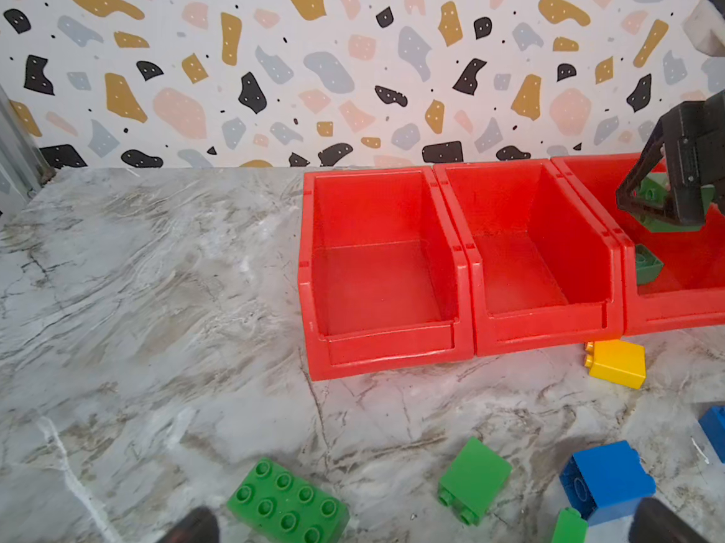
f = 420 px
to get centred horizontally in the frame, the blue lego at <607, 481> needs to go left.
In this photo, the way the green brick at <275, 502> must go, left or right, to reach the blue lego at <607, 481> is right.
